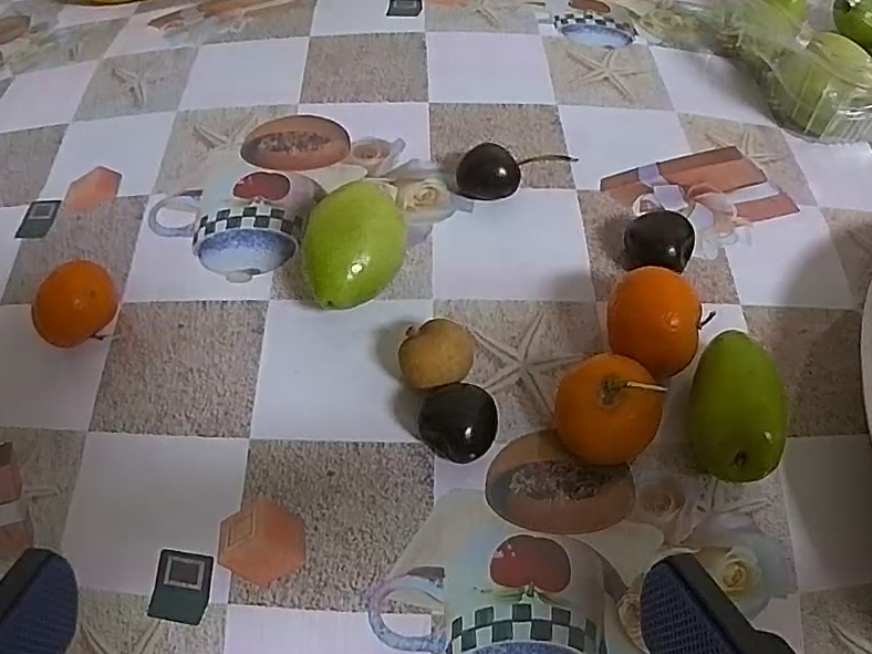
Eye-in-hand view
Is the small dark glossy fruit @ 460,417 narrow enough relative to a 4 cm gripper opening? Answer: Yes
In image coordinates, must the small dark glossy fruit @ 460,417 move up or down to reach the small orange @ 73,302? Answer: Up
Left or right: which way does the small dark glossy fruit @ 460,417 travel to reach the larger orange @ 651,318 in this shot? Answer: Right
Compared with the small dark glossy fruit @ 460,417, is the small orange @ 73,302 on the right or the left in the picture? Answer: Left
Relative to the larger orange @ 651,318, is the small dark glossy fruit @ 460,417 up or down in the image? Answer: Down
